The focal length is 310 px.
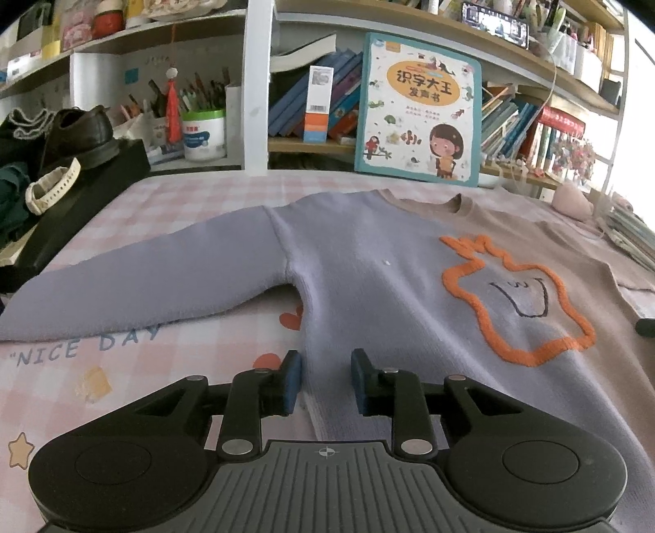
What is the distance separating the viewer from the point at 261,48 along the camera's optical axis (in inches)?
14.56

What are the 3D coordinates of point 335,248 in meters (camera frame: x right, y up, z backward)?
(0.006, 0.029, -0.254)

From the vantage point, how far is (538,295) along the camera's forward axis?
229 millimetres

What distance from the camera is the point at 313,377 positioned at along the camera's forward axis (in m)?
0.148

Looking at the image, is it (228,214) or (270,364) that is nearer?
(270,364)

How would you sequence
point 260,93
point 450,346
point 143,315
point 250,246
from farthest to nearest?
1. point 260,93
2. point 250,246
3. point 143,315
4. point 450,346

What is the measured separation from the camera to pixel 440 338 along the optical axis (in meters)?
0.166

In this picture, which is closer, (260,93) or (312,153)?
(260,93)

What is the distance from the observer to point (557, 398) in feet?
0.471

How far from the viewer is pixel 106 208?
0.338 m

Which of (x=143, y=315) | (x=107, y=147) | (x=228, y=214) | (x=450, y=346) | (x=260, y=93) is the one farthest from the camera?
(x=260, y=93)

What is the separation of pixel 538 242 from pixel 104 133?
650 mm

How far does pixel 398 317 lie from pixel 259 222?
170mm

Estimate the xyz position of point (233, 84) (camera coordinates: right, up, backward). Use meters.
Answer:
(-0.177, 0.371, -0.464)

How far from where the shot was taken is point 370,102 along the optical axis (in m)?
0.465

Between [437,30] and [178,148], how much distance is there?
22.71 inches

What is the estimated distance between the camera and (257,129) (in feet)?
1.486

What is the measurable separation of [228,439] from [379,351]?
0.111 metres

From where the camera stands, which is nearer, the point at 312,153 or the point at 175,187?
the point at 175,187

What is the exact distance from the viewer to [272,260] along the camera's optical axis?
232 mm

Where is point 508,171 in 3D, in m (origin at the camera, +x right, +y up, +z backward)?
(0.397, 0.245, -0.558)

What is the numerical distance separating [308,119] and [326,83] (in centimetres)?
7.4

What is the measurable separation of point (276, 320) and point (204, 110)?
49.5cm
